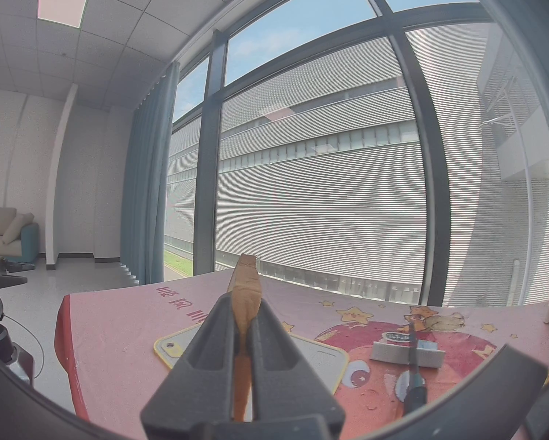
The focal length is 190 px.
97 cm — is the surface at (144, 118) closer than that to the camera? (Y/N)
N.
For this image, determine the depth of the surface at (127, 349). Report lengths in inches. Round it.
Looks like 8 in.
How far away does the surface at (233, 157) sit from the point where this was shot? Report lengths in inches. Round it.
About 55 in from the camera.
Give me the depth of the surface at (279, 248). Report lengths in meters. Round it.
About 1.18 m.
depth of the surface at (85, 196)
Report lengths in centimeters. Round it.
Roughly 219 cm.
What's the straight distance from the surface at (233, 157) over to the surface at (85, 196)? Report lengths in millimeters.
About 2871 mm.
